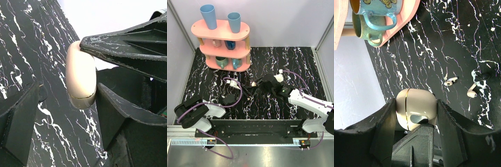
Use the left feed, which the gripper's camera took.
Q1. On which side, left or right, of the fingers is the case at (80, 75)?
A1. Right, that's it.

